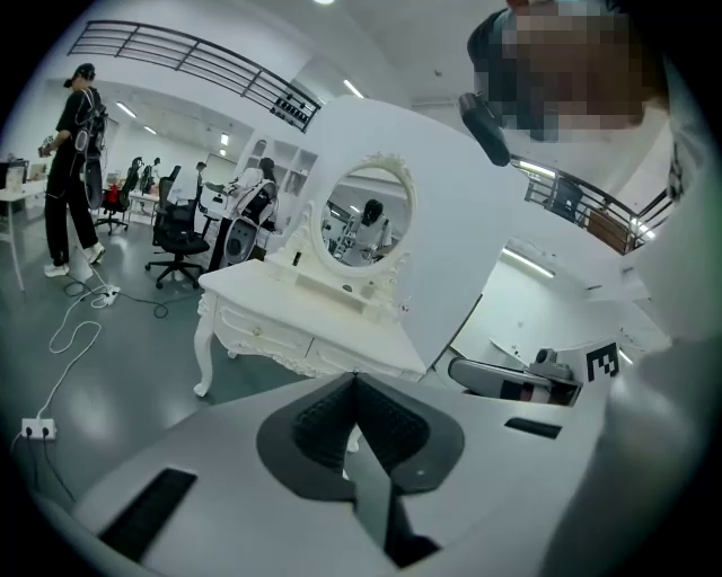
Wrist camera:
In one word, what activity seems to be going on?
Training
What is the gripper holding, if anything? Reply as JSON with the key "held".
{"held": null}
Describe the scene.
A fisheye view shows a bright indoor space with white walls, a grey floor and dark railings higher up. An ornate white piece of furniture with an oval mirror stands in the middle, beyond a gripper with black fingers. On the left, people wearing backpack-like gear stand near office chairs and desks, with cables running across the floor.
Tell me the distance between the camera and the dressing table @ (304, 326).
Approx. 58.2 centimetres.
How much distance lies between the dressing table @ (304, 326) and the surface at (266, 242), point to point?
Approx. 166.6 centimetres.
